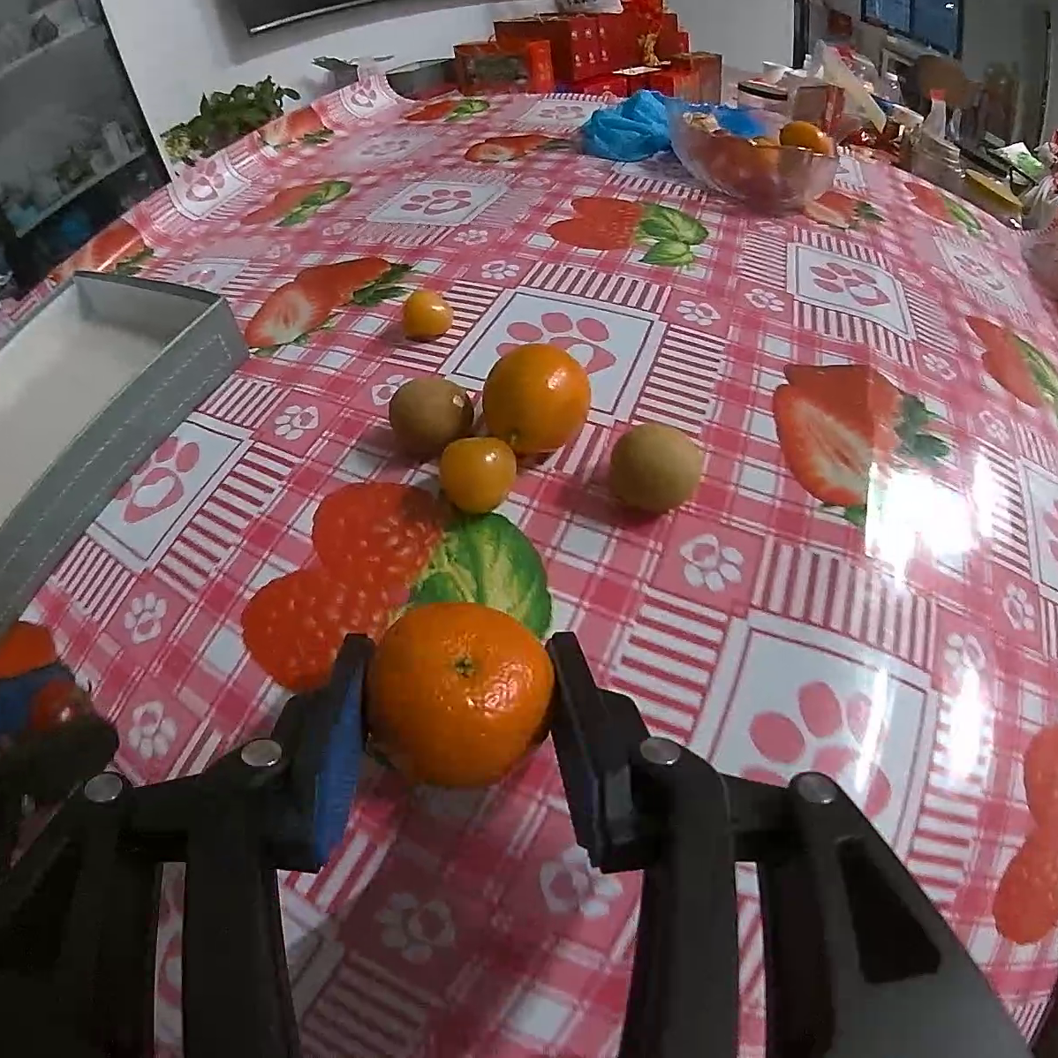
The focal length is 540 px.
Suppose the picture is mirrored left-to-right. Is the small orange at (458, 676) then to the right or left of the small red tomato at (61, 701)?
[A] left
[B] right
[A]
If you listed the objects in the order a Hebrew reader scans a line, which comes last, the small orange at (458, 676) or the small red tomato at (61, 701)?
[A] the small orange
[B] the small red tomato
[B]
